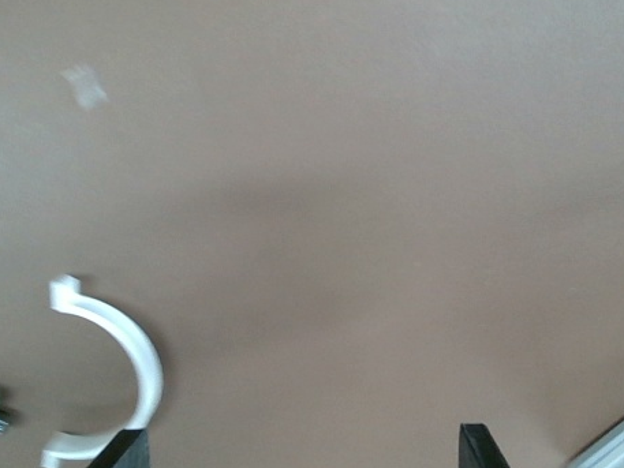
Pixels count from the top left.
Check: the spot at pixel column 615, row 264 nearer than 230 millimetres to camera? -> No
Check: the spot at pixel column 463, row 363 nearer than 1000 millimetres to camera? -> Yes
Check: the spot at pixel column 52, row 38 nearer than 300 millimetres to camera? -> No
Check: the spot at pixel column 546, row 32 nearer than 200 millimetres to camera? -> No
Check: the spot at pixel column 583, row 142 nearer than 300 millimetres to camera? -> No
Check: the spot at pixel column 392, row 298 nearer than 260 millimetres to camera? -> No
